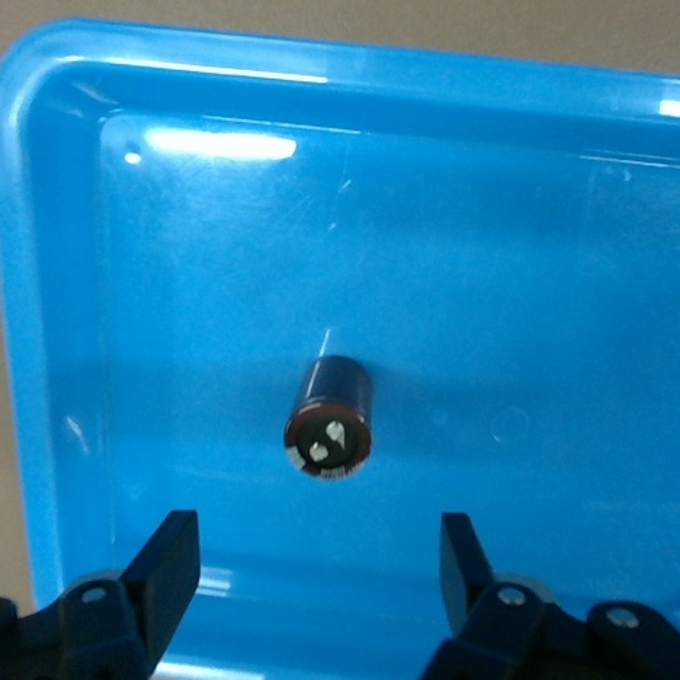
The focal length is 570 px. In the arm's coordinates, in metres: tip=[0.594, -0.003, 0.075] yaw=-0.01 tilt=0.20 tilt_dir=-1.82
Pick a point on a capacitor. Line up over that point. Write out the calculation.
Capacitor: pixel (330, 420)
Going straight down, the gripper lands at: (338, 436)
Offset right in the image ≈ 0.002 m
Offset up in the image ≈ 0.029 m
Image right, in the arm's axes = (cos(yaw), sin(yaw)) = (cos(-0.01), sin(-0.01)) = (1.000, -0.010)
Image up, in the arm's axes = (-sin(yaw), cos(yaw)) = (0.010, 1.000)
Move = offset right * image right + offset up * image up = 0.002 * (1.000, -0.010) + 0.029 * (0.010, 1.000) = (0.002, 0.029) m
Target = tip + move = (0.594, -0.003) + (0.002, 0.029) = (0.596, 0.026) m
Length of the move = sqrt(0.002^2 + 0.029^2) = 0.029 m
Already lined up (within 0.02 m)? 0.029 >= 0.02, so no
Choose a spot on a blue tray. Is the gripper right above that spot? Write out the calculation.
Blue tray: pixel (581, 207)
Going straight down, the gripper lands at: (338, 436)
Offset right in the image ≈ 0.093 m
Offset up in the image ≈ 0.095 m
Image right, in the arm's axes = (cos(yaw), sin(yaw)) = (cos(-0.01), sin(-0.01)) = (1.000, -0.010)
Image up, in the arm's axes = (-sin(yaw), cos(yaw)) = (0.010, 1.000)
Move = offset right * image right + offset up * image up = 0.093 * (1.000, -0.010) + 0.095 * (0.010, 1.000) = (0.094, 0.094) m
Target = tip + move = (0.594, -0.003) + (0.094, 0.094) = (0.688, 0.091) m
Length of the move = sqrt(0.094^2 + 0.094^2) = 0.133 m
Lined up (within 0.02 m)? 0.133 >= 0.02, so no
